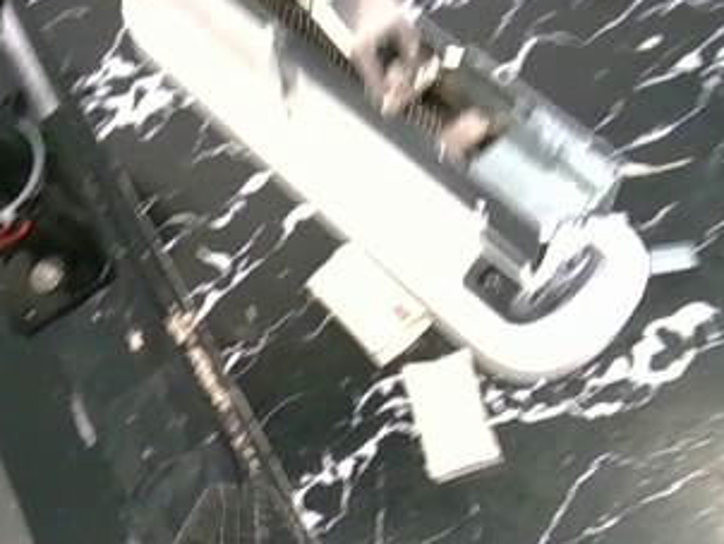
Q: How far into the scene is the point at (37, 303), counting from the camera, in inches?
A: 20.5 inches
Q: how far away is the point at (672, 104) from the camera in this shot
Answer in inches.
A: 18.2 inches
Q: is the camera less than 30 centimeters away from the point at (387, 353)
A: No
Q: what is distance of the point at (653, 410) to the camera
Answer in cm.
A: 41.4 centimeters
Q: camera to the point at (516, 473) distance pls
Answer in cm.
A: 41.9 centimeters
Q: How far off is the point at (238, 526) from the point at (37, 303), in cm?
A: 43.5 centimeters
